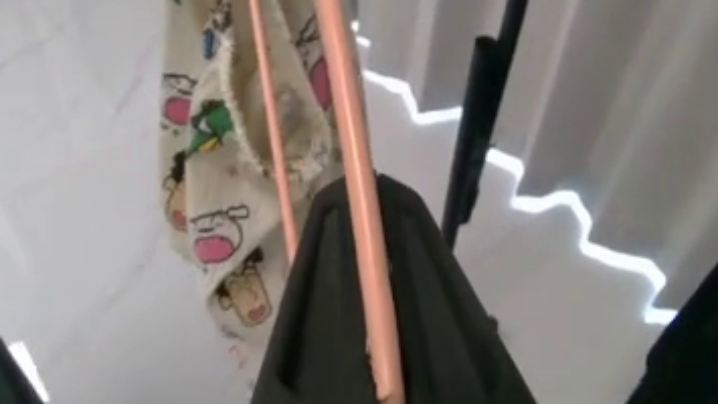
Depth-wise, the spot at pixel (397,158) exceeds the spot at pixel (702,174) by 0.4 m.
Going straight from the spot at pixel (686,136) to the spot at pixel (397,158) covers 0.6 m.
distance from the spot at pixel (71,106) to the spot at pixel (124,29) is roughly 0.4 m
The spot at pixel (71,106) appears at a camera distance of 1.7 m.
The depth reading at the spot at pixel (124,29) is 1.9 m.
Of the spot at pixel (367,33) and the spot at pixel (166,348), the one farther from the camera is the spot at pixel (367,33).
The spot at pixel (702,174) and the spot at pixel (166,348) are 1.1 m apart.
